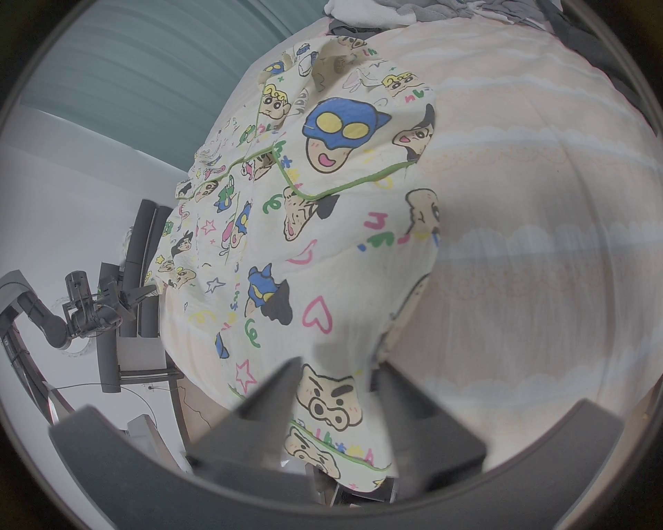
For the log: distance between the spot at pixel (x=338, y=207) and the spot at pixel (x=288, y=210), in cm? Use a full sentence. The distance of the spot at pixel (x=338, y=207) from the spot at pixel (x=288, y=210) is about 4.5 cm.
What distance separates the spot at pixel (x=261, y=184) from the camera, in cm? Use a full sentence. The distance from the camera to the spot at pixel (x=261, y=184) is 14.2 cm.
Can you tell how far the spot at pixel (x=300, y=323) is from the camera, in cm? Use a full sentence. Seen from the camera, the spot at pixel (x=300, y=323) lies at a depth of 10.0 cm.
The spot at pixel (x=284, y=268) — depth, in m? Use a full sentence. Seen from the camera, the spot at pixel (x=284, y=268) lies at a depth of 0.110 m.
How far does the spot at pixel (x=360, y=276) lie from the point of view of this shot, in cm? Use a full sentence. The spot at pixel (x=360, y=276) appears at a camera distance of 8.8 cm.
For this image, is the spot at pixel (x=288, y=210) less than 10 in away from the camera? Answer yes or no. Yes.
